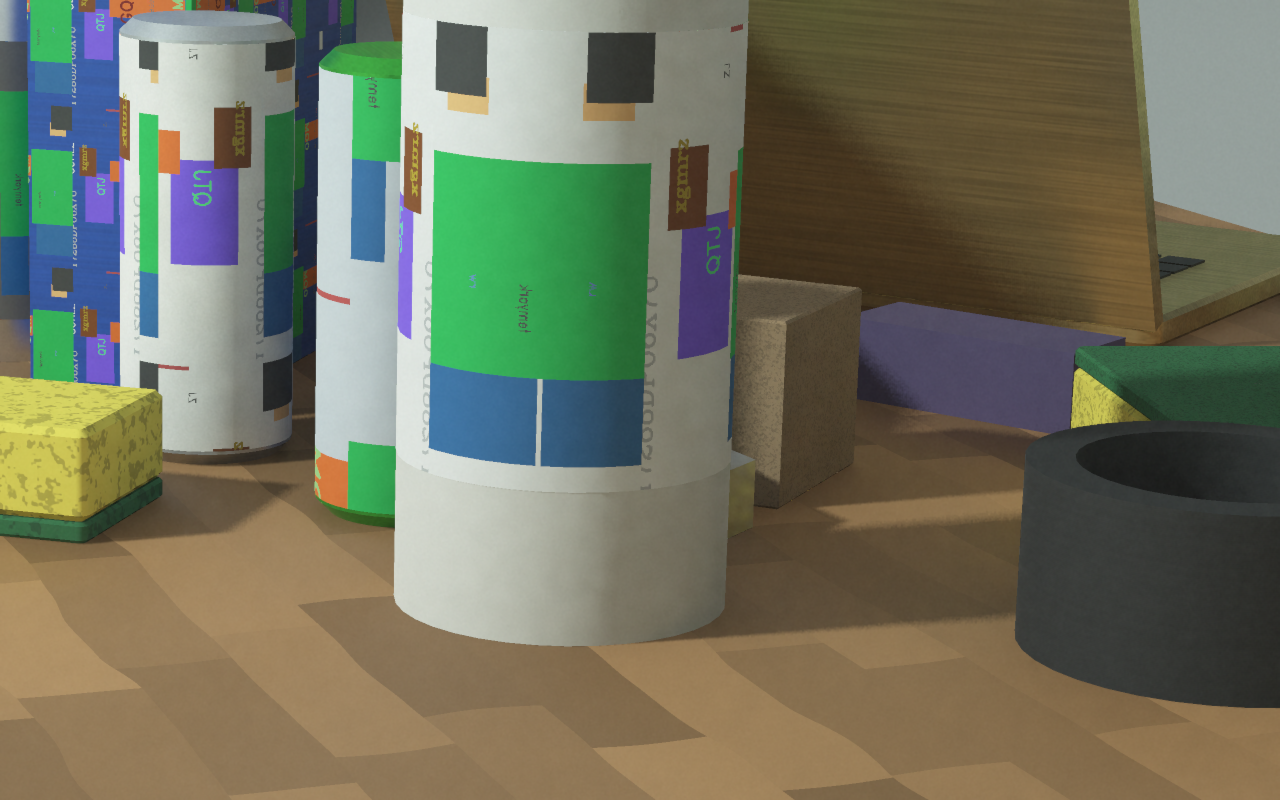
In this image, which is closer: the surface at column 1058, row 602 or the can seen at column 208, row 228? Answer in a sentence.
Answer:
The surface at column 1058, row 602 is closest.
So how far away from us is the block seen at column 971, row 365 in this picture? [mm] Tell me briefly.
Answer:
Roughly 1074 millimetres from the viewpoint.
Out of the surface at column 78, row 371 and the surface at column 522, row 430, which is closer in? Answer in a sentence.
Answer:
Pretty sure it's the surface at column 522, row 430.
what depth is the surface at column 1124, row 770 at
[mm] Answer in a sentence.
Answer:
I'd say 731 millimetres.
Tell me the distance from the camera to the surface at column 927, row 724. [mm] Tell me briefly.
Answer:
Approximately 759 millimetres.
